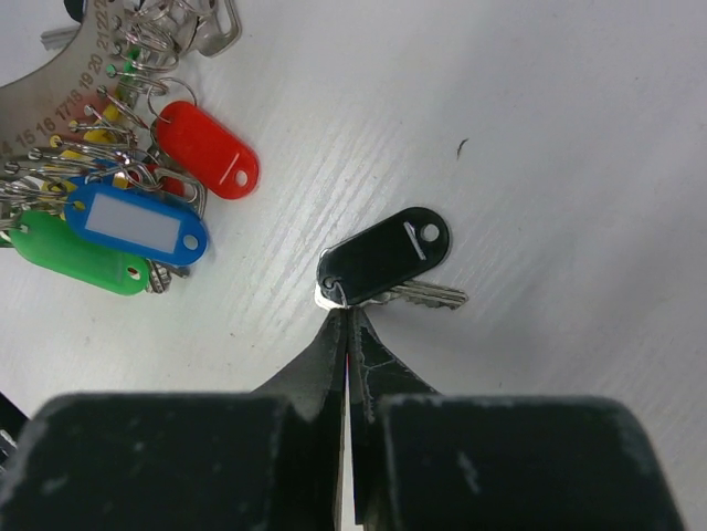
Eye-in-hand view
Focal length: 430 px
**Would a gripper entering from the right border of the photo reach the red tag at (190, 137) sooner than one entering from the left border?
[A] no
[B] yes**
A

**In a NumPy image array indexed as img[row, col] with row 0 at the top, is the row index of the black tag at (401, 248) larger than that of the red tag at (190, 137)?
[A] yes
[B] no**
A

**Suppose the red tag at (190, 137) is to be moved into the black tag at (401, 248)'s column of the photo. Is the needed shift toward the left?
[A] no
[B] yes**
A

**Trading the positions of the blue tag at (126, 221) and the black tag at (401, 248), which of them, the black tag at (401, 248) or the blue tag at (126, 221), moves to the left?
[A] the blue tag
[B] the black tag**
B

